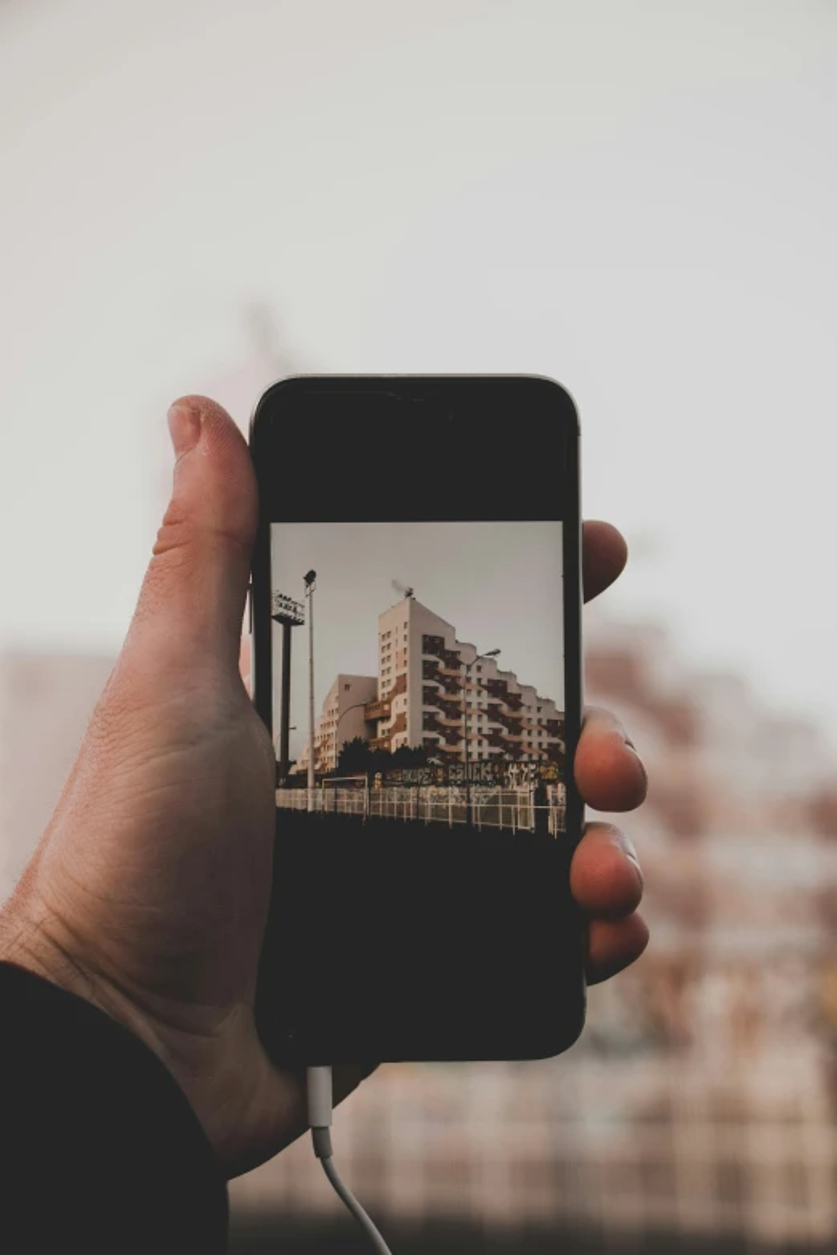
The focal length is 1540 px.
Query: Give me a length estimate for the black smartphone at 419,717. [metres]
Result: 0.134 metres.
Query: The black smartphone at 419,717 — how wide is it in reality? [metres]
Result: 0.062 metres.
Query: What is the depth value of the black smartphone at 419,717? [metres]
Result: 0.307 metres.
